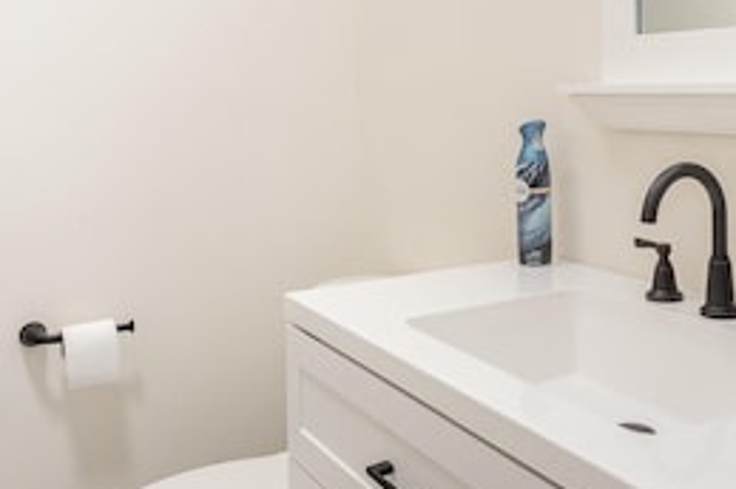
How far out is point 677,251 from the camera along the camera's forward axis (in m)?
1.29

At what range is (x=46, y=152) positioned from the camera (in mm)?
1975

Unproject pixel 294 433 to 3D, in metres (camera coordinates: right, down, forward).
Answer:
(-0.10, 0.29, 1.43)

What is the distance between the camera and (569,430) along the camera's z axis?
2.63 feet

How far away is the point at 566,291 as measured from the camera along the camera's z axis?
52.8 inches

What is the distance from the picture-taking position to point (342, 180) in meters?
2.32

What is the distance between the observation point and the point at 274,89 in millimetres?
2199

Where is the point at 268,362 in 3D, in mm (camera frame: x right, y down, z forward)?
(-235, 287, 2311)

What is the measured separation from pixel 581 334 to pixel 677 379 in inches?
8.3

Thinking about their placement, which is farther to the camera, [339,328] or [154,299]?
[154,299]

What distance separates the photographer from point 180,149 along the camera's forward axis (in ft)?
6.97

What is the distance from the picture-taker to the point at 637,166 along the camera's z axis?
4.41 ft

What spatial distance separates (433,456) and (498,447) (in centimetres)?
14

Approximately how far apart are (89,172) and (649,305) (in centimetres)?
134

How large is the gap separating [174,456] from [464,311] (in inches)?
47.2

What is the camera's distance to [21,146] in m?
1.95

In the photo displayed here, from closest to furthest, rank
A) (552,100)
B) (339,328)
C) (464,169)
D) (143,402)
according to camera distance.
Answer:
1. (339,328)
2. (552,100)
3. (464,169)
4. (143,402)

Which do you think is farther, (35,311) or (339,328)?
(35,311)

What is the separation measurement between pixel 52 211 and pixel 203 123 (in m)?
0.38

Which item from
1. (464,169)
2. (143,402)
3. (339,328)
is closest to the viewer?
(339,328)

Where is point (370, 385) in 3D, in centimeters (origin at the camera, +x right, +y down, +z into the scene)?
(1, 18, 115)

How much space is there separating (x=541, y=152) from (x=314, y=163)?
930mm
